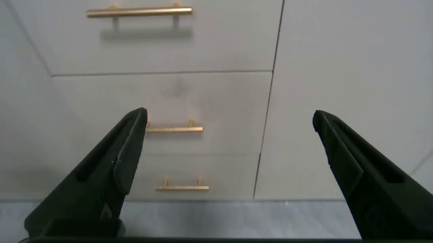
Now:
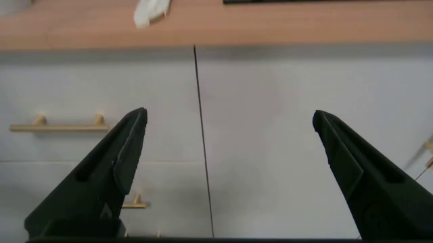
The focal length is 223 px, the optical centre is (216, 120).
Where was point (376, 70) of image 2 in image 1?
out of view
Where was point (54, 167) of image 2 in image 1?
[108, 87]
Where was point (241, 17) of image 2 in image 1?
out of view
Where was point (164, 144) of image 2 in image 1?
[230, 53]
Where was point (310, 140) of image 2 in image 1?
[378, 48]
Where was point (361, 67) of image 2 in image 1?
out of view
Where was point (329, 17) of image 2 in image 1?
out of view
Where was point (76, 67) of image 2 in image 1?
out of view
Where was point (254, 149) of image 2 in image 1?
[319, 61]
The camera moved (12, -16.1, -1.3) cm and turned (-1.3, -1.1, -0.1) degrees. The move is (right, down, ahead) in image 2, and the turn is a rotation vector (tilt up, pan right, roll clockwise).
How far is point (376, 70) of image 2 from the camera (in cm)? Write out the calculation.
In image 1: out of view, so can't triangulate
Depth ~ 27.5 cm
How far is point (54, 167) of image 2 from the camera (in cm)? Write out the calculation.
In image 1: (108, 87)
Lens distortion: small
Without the rotation = (108, 87) rotated by (1.3, 1.1, 0.1) degrees = (113, 82)
Shift in y = 82 - 167 = -85 px
Pixels from centre = 82 - 120 = -38 px
Depth = (focal length * move down - pixels from centre * move ahead) / shift = (223 * (-16.1) - (-38) * (-1.3)) / (-85) = (-3590.3 - 49.4) / (-85) = -3639.7 / (-85) = 42.8 cm
